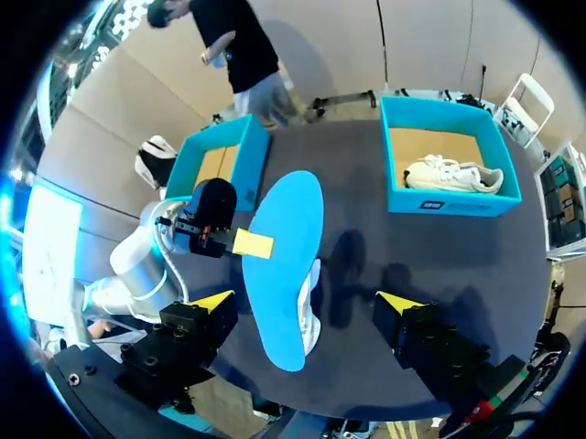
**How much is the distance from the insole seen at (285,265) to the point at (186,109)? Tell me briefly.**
approx 252.8 cm

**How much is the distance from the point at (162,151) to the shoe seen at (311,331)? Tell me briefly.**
approx 176.7 cm

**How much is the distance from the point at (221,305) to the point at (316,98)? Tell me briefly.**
approx 190.6 cm

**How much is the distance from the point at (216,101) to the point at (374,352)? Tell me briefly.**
approx 270.6 cm

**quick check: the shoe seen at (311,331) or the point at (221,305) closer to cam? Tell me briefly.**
The point at (221,305) sits closer.

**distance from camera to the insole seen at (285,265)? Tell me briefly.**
18.6 cm, roughly.

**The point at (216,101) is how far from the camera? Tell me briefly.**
It's 185.5 cm away.

